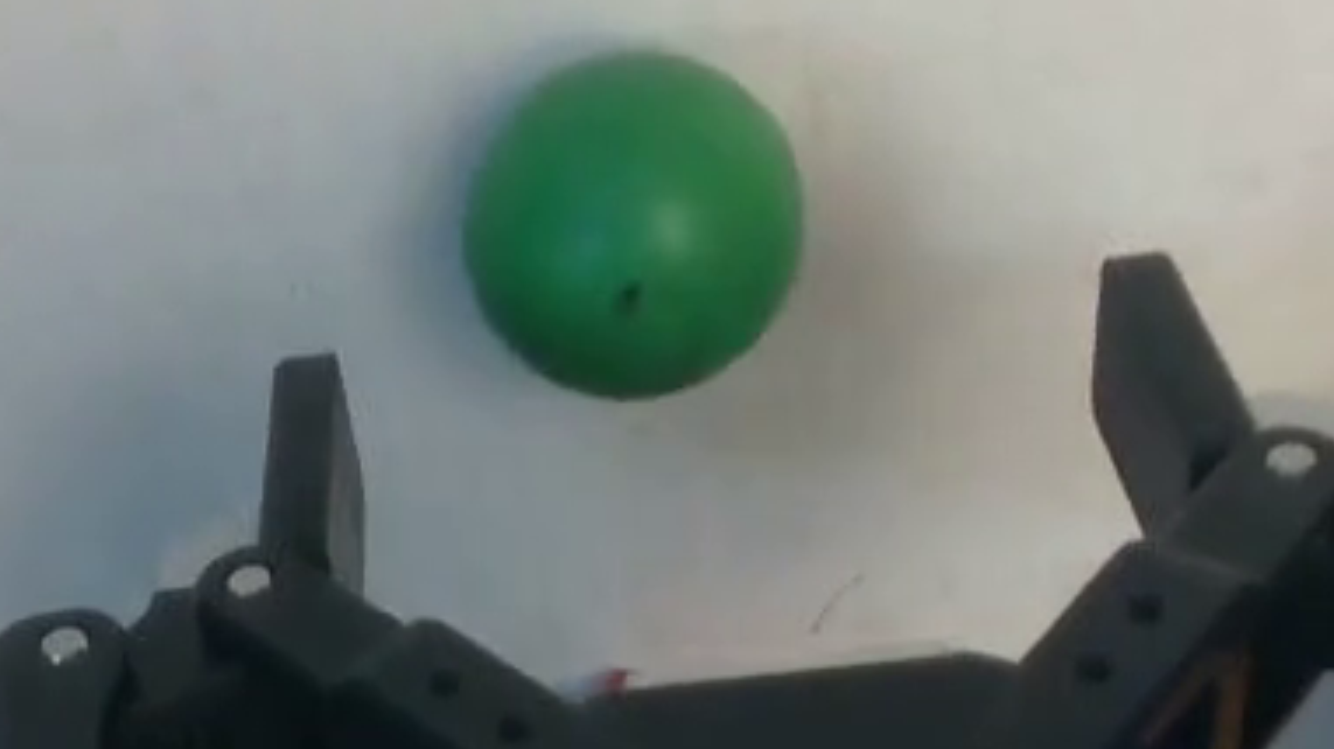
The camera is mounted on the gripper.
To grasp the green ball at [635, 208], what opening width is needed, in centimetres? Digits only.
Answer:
4
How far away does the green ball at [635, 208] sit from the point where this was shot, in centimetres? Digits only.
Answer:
26
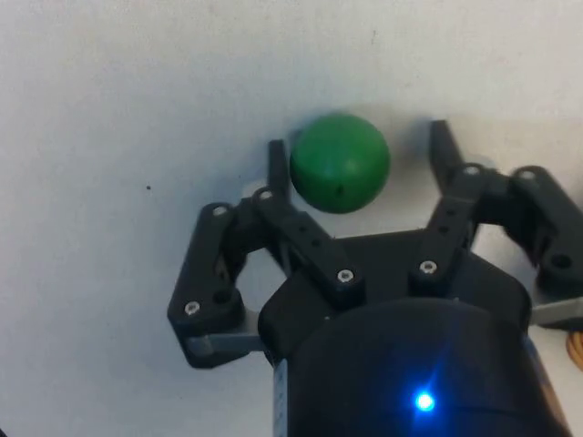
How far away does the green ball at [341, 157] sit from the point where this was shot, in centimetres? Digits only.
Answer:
22
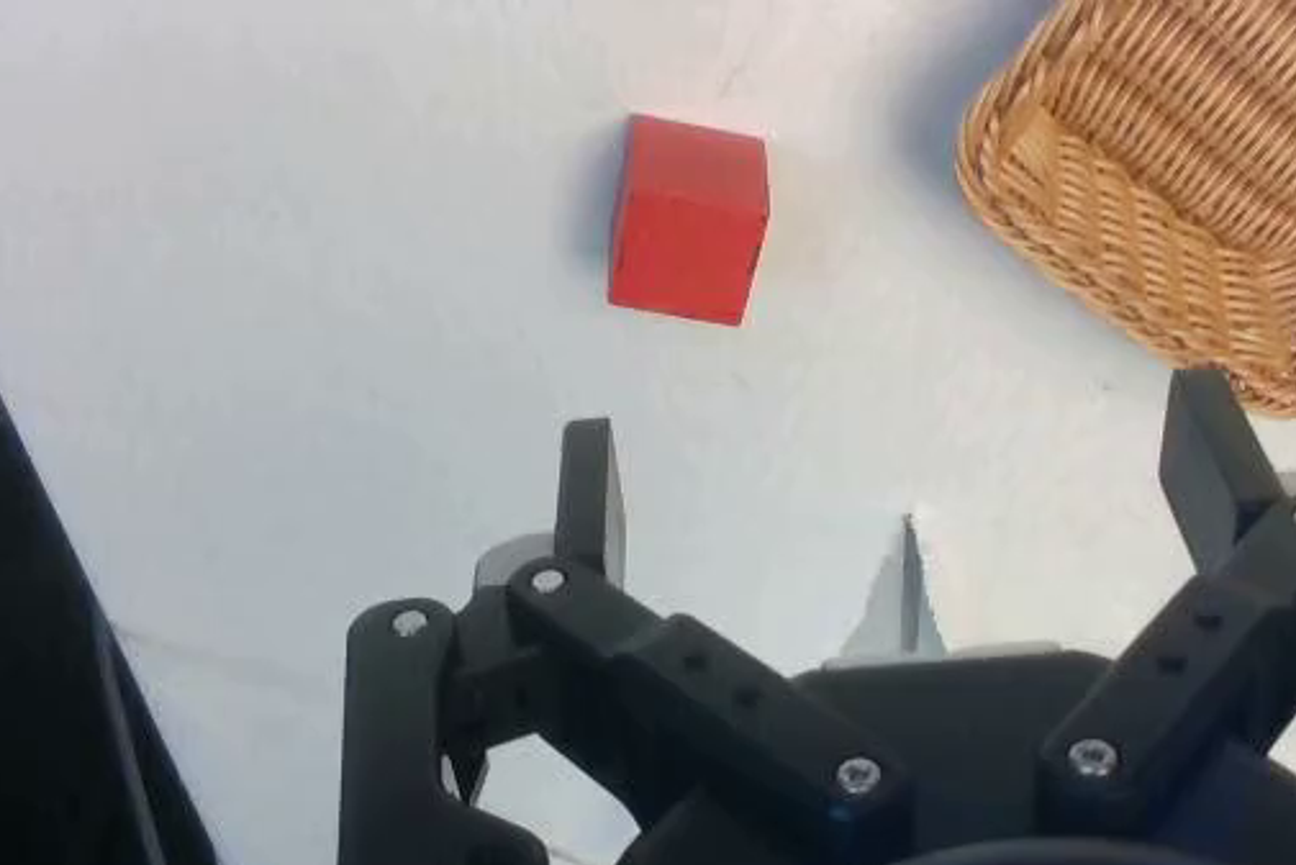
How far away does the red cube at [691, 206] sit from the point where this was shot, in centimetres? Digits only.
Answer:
53
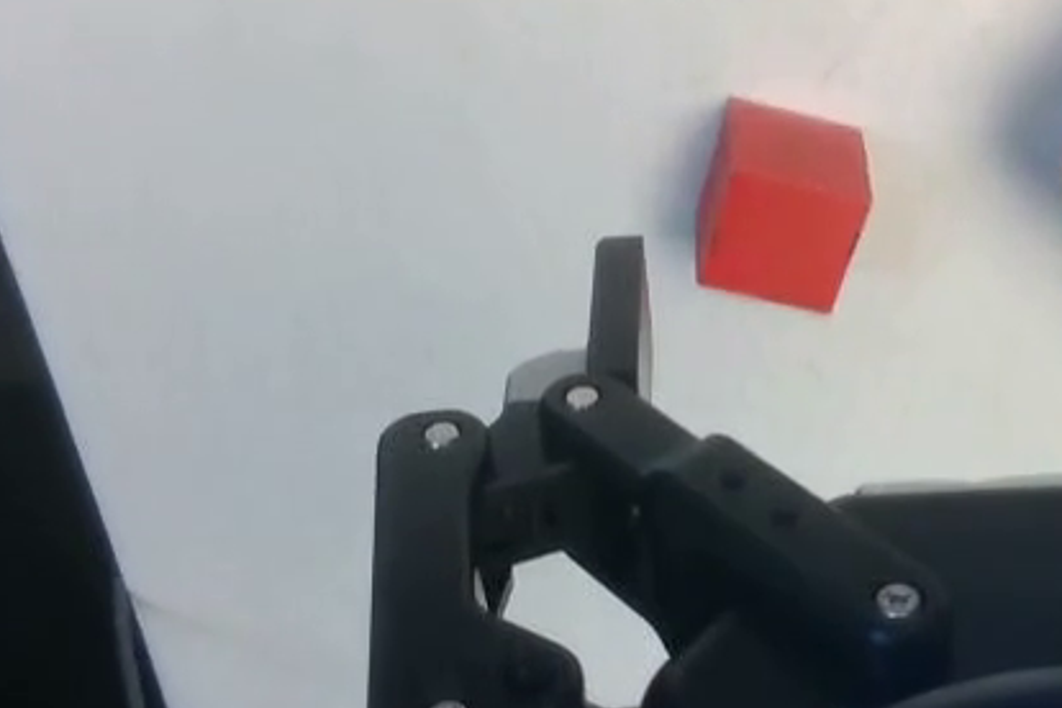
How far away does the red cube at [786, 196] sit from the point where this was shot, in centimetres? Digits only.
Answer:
52
